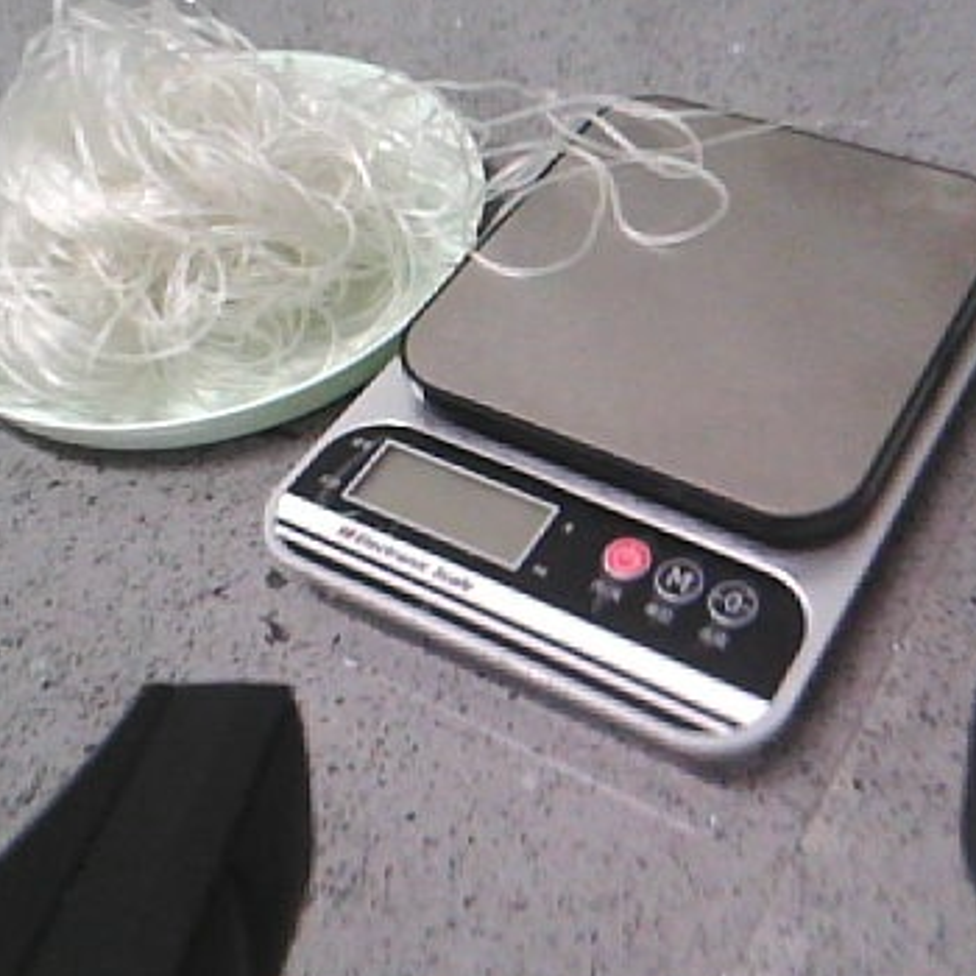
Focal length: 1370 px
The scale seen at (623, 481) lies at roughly 13.9 in from the camera.
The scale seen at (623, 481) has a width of 5.6 in.
